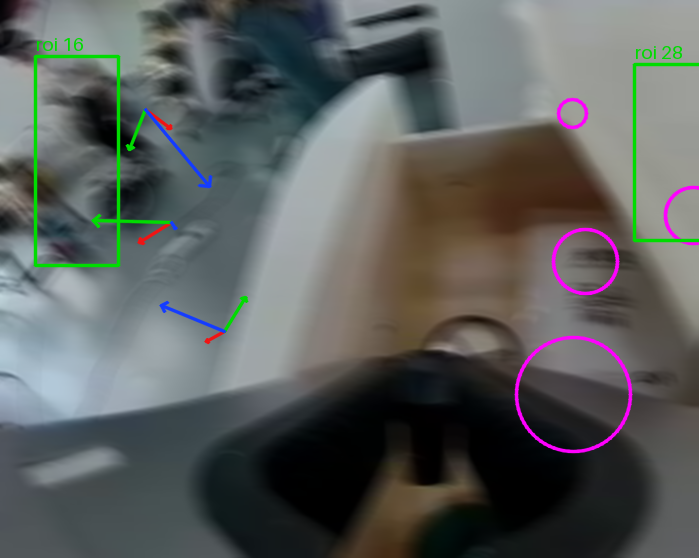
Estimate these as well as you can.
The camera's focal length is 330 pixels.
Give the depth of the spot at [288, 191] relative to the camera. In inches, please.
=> 7.4 inches.
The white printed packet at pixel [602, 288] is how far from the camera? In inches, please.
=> 6.9 inches.
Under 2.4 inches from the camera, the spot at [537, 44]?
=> No.
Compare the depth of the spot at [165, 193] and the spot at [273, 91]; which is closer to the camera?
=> The spot at [165, 193].
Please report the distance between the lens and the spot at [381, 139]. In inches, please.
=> 8.4 inches.
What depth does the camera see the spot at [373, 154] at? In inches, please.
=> 7.9 inches.
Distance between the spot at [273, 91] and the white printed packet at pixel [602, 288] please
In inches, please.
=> 117.8 inches.
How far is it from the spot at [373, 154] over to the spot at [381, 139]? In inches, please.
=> 0.9 inches.
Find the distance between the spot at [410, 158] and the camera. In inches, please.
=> 8.9 inches.
